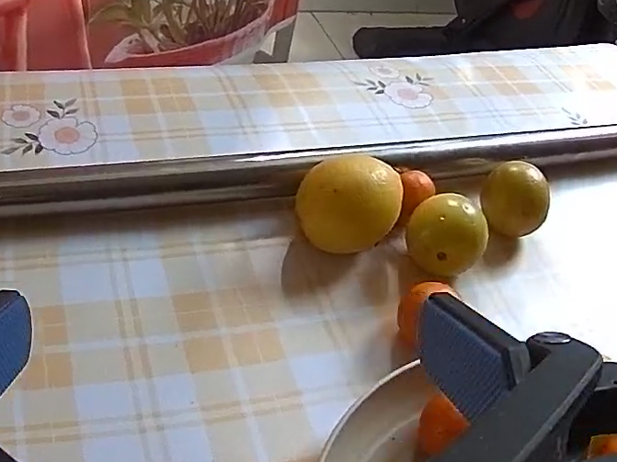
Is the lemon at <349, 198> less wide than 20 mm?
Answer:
No
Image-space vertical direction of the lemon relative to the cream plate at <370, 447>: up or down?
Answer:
up
